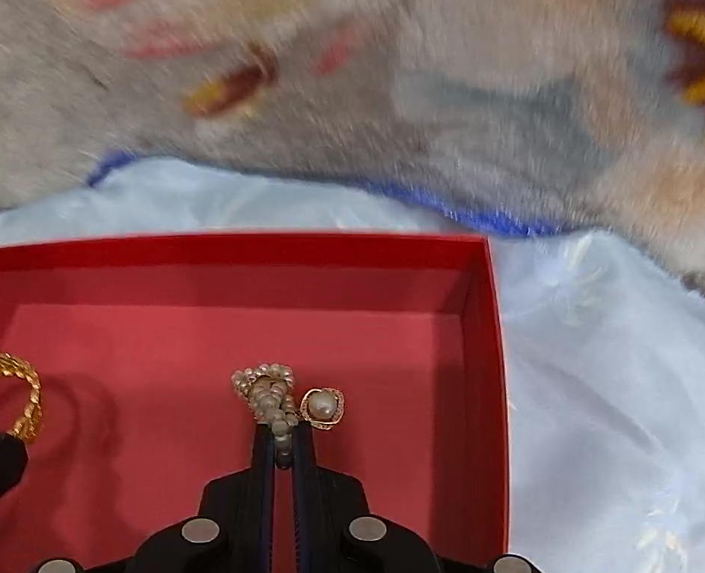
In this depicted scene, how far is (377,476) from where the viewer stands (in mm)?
158

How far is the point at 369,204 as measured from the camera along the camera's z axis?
0.646ft

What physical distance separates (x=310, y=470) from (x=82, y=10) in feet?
0.624

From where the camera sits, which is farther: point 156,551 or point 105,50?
point 105,50

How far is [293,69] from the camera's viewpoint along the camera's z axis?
0.524 ft

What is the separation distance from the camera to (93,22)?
0.483ft

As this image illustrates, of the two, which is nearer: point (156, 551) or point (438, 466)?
point (156, 551)

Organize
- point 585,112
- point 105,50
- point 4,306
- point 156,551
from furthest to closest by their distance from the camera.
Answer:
point 4,306
point 105,50
point 585,112
point 156,551

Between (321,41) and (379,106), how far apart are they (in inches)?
1.39

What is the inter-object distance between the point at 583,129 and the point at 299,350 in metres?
0.142

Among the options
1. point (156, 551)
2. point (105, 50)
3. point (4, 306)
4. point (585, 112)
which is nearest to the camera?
point (156, 551)

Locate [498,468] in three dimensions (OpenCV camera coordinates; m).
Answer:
(0.041, 0.048, 0.116)

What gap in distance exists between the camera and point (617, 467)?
14.2 centimetres

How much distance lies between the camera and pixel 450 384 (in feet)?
0.576

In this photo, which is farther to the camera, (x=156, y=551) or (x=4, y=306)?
(x=4, y=306)

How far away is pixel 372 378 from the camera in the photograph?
0.590ft

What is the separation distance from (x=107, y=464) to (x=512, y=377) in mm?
168

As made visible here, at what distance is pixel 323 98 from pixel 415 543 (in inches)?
6.11

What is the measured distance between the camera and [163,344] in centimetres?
19.4

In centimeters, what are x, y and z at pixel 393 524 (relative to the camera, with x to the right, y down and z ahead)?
(0.9, 4.3, 7.7)

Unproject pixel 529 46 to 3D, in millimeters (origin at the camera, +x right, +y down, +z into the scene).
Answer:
(60, -78, 129)

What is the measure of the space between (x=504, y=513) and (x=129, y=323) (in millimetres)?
179

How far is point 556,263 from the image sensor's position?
6.91 inches
